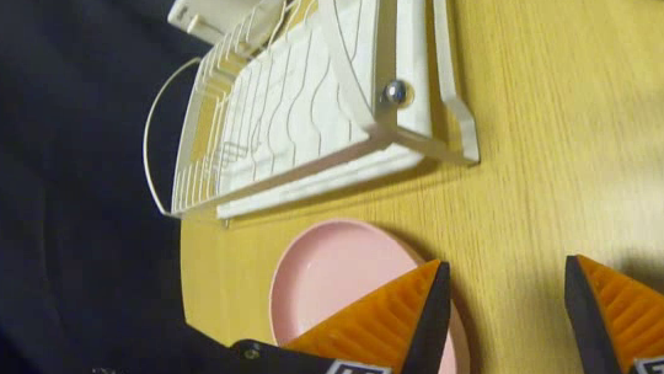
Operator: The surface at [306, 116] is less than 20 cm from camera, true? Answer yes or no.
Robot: No.
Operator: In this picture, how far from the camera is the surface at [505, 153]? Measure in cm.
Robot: ~22.7 cm.
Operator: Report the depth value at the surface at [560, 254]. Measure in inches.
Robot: ~7.4 in.
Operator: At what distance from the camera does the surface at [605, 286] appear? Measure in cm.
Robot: ~10.6 cm.
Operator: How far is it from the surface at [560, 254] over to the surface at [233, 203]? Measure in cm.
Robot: ~38.0 cm.
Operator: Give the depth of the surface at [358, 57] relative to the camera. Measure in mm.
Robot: ~362 mm.
